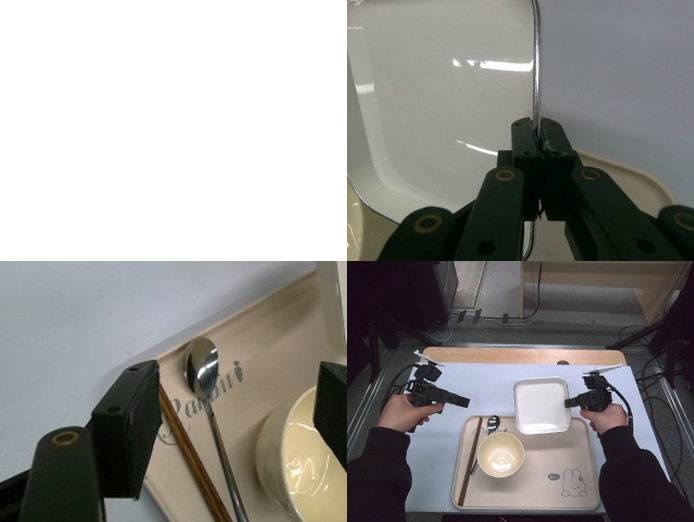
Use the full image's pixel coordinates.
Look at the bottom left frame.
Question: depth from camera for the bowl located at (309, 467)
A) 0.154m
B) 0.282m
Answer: B

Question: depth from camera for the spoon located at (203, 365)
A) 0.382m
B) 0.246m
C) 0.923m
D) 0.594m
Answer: B

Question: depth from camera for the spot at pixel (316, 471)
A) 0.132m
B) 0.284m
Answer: B

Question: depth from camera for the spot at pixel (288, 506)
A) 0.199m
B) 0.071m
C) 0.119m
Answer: A

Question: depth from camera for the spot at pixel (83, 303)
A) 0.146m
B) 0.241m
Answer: B

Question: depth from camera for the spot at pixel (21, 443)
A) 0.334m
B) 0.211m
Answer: B

